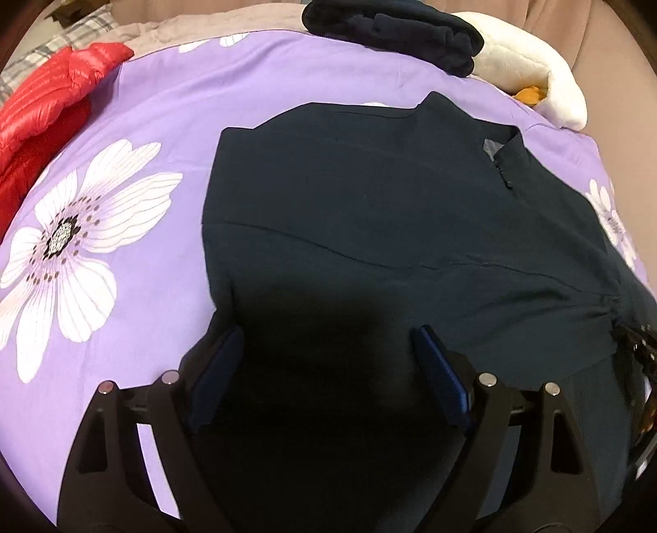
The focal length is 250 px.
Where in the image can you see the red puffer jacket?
(44, 110)

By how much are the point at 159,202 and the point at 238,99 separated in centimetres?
18.5

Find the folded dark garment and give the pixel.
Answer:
(393,32)

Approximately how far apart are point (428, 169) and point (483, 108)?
30.6 centimetres

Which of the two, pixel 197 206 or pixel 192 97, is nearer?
pixel 197 206

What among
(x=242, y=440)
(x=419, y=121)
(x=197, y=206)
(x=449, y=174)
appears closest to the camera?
(x=242, y=440)

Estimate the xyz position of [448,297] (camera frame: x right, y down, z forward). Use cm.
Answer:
(6.6, 1.9, 12.5)

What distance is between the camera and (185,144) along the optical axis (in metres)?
0.195

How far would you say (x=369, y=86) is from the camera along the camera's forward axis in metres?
0.297

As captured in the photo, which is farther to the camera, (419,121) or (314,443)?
(419,121)

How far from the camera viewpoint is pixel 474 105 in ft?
1.039

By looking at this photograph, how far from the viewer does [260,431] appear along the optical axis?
0.088 metres

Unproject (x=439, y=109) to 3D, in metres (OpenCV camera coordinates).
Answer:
(0.134, -0.181, 0.240)

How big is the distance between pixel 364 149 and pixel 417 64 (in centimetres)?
29.0

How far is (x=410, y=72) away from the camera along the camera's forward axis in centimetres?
30.0

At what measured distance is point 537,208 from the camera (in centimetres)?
19.6

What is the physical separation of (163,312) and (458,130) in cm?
31.5

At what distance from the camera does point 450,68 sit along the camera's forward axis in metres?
0.304

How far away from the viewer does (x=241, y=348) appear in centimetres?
10.2
